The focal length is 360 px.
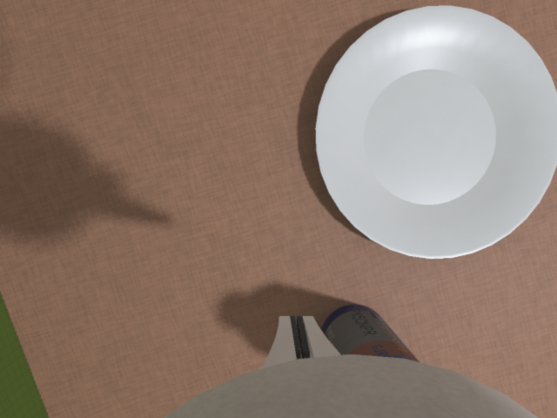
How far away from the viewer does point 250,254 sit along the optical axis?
0.995ft

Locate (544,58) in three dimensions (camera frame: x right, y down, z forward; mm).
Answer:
(221, -125, 299)

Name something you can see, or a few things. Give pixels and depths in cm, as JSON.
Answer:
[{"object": "plate", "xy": [438, 131], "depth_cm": 29.7}]

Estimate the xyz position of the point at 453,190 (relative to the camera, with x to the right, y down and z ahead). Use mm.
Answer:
(146, -16, 301)

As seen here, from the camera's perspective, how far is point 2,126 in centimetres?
29.0

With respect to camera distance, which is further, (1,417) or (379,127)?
(1,417)

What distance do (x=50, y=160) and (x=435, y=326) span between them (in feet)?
1.152

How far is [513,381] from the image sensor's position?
12.53 inches

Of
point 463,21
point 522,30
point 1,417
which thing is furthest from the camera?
point 1,417

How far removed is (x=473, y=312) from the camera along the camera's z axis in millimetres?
313

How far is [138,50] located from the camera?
0.289 meters

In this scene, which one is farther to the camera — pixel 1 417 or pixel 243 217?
pixel 1 417

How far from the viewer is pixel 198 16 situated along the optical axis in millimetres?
289

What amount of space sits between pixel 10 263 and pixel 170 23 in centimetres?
23.5

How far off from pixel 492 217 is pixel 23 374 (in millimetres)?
719

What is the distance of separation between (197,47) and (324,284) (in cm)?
22.1

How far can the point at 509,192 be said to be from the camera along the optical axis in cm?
29.3

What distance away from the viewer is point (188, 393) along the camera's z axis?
310mm
